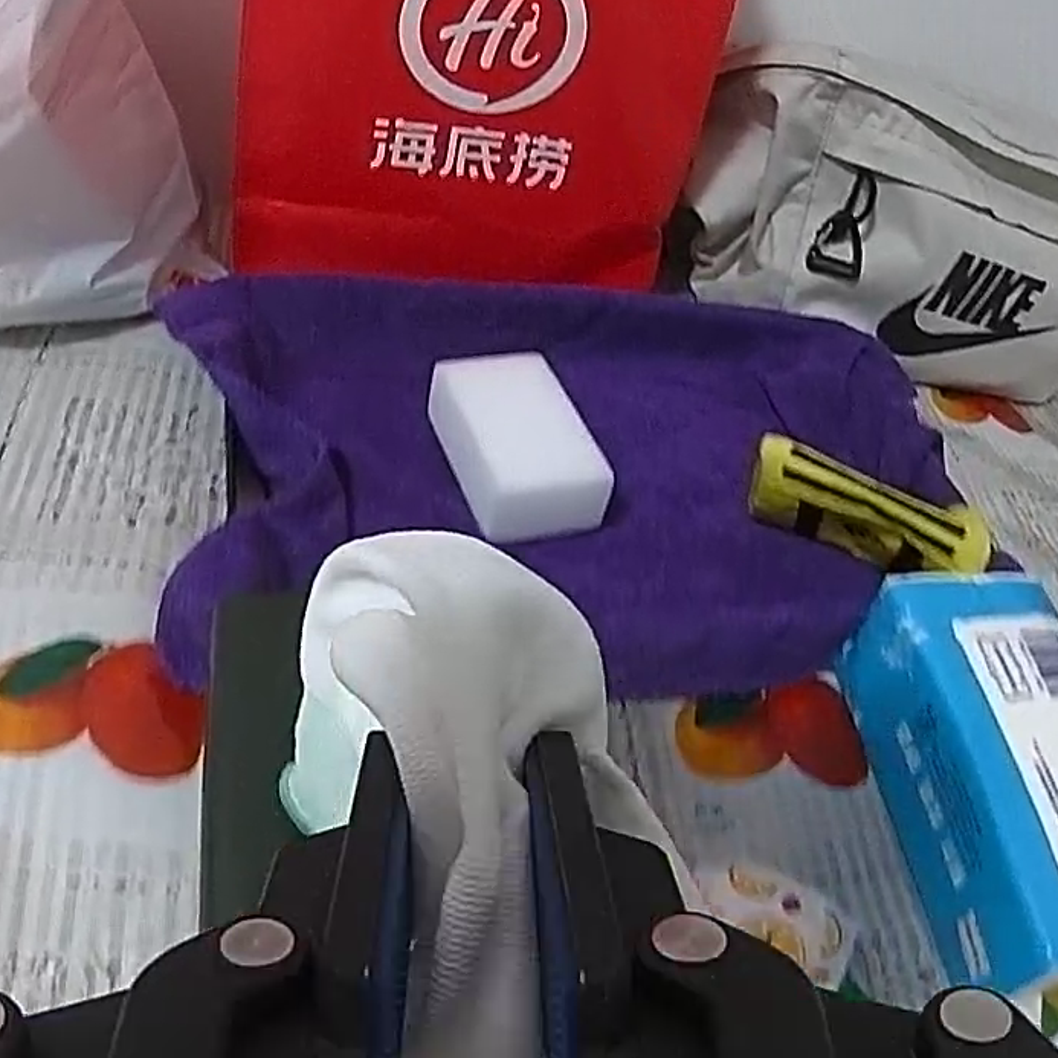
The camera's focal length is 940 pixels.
Turning the camera which way, right or left, would succeed in moving the blue box near 1016,776 toward the centre of the frame?
right
The beige Nike pouch gets reached by a sideways scan starting at the image centre if the scan goes which way, right or left?
right
Suppose the white sponge slid a tiny bit left within the picture. Would its on-screen distance from the beige Nike pouch grow?
yes
Calling sorted(objects, key=lambda o: o.y) on pixel coordinates with y pointing down, which is last, the beige Nike pouch or the white sponge?
the white sponge
